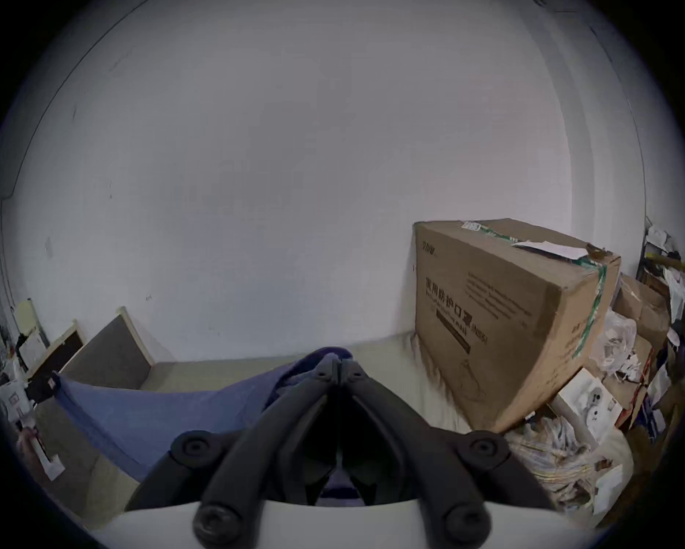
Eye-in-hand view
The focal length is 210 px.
### Which lies at the greater depth: the spot at [323, 123] or the spot at [332, 274]? Answer in JSON.
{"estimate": "spot at [332, 274]"}

### please estimate depth for the spot at [471, 348]
Give it in inches. Answer in JSON.
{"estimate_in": 18.9}

### Say the depth of the spot at [205, 371]. Give it in inches. Answer in JSON.
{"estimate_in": 31.0}

### Tell me by how much the spot at [233, 350] is farther from the camera than the spot at [292, 412]. Give it in inches. Answer in JSON.
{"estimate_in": 31.7}

### Along the viewing direction, how far away is the spot at [333, 326] (inches)? Answer in JSON.
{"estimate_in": 34.8}

### Q: distance between the spot at [233, 350] and the spot at [292, 412] (inches)? Answer in JSON.
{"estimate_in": 39.4}

